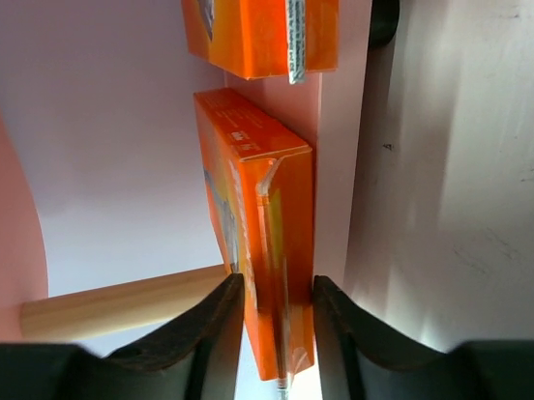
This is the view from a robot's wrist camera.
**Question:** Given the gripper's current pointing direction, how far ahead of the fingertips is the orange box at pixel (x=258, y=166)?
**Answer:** Looks like 0.009 meters.

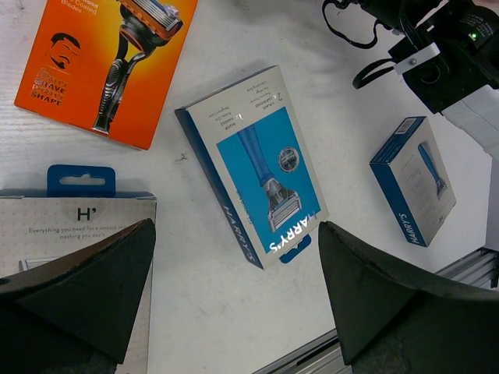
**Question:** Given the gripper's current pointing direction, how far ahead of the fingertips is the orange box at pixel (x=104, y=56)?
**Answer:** Looks like 0.150 meters.

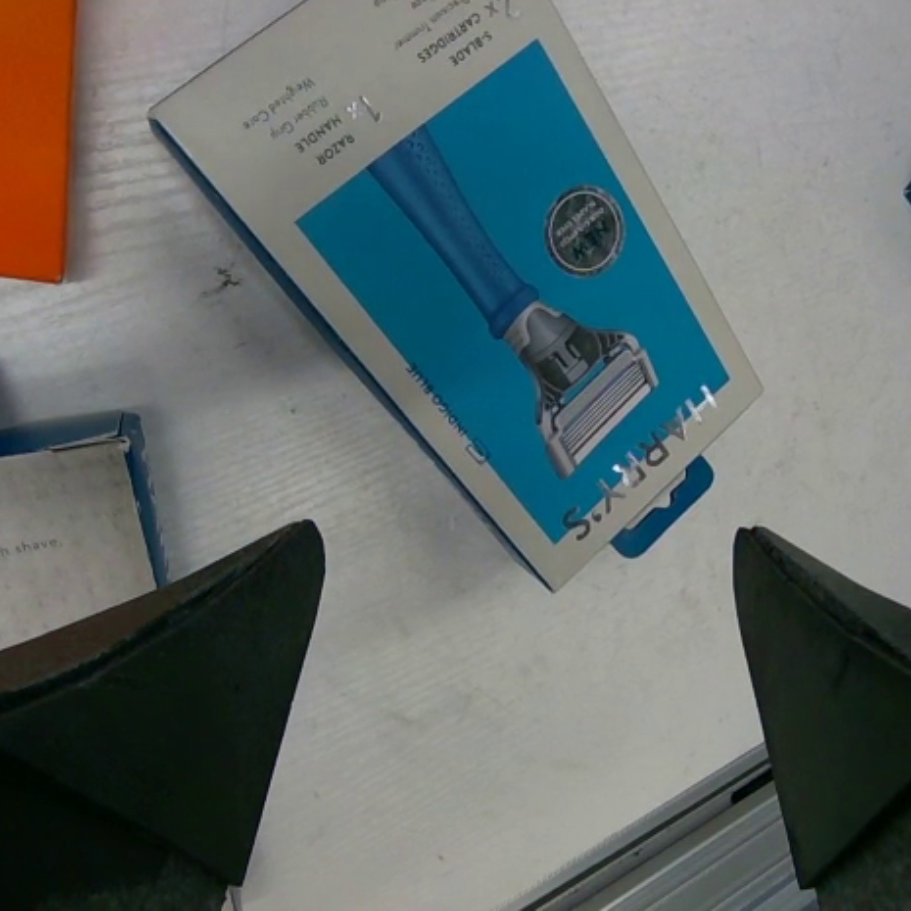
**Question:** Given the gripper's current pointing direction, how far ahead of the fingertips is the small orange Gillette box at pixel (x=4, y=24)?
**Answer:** Looks like 0.108 meters.

